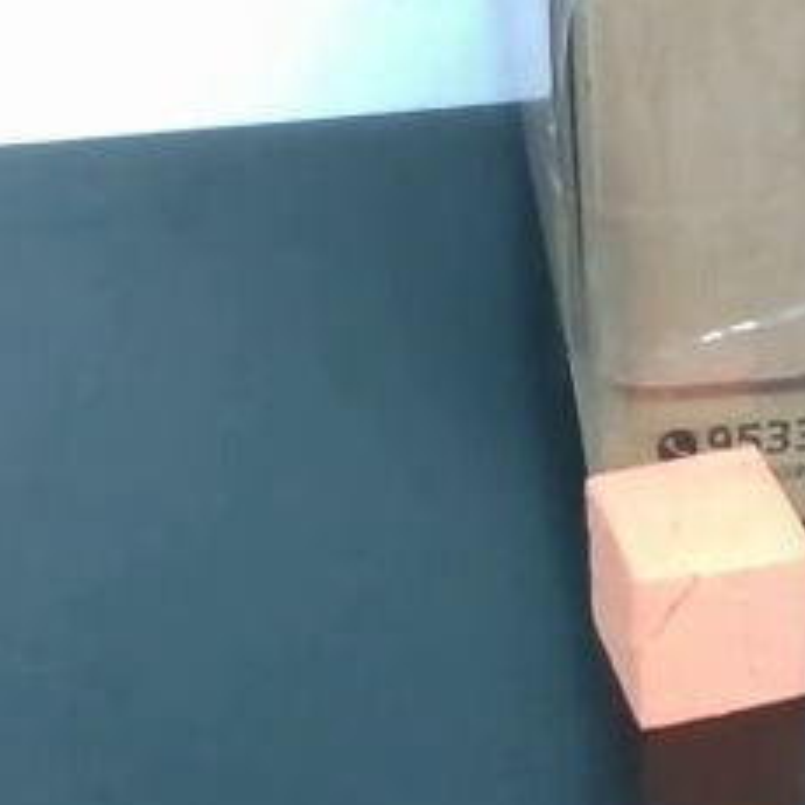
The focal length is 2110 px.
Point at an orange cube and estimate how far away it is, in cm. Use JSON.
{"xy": [701, 589], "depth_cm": 38.3}
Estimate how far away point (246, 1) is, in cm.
62.7
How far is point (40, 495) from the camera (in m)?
0.474
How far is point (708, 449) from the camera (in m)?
0.425
